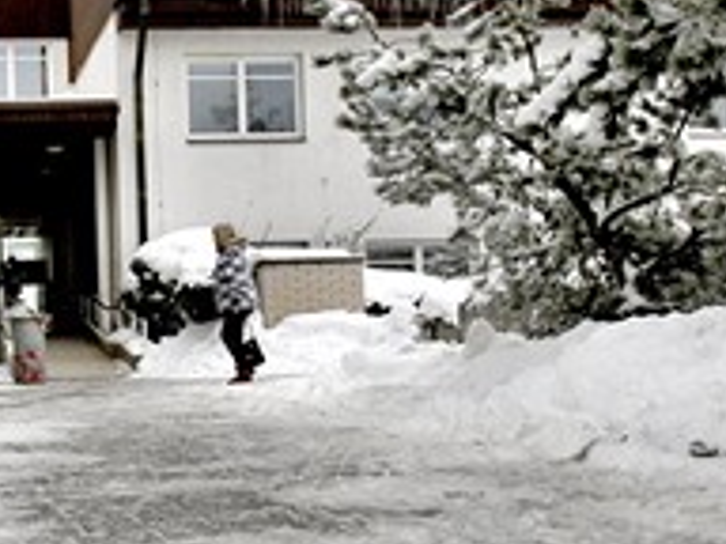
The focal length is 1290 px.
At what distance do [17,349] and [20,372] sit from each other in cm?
28

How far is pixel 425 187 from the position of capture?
9366 millimetres

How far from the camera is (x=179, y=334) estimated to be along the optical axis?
17.9m

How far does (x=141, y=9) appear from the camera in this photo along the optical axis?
2088 centimetres

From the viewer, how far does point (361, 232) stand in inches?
833

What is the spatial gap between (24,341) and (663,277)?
852cm

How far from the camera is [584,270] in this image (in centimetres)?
898

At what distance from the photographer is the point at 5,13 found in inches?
1051

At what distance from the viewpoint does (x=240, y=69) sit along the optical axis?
72.1ft

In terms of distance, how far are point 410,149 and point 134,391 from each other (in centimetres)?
442

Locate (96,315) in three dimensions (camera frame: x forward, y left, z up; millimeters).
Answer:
(23281, 4829, -768)

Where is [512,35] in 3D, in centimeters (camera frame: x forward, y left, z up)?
(856, -85, 144)

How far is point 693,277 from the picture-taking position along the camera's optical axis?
8.65 metres

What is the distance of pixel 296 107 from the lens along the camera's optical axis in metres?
22.1

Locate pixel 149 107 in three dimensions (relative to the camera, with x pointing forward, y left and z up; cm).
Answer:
(2123, 350, 270)

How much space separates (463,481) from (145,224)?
16538 millimetres
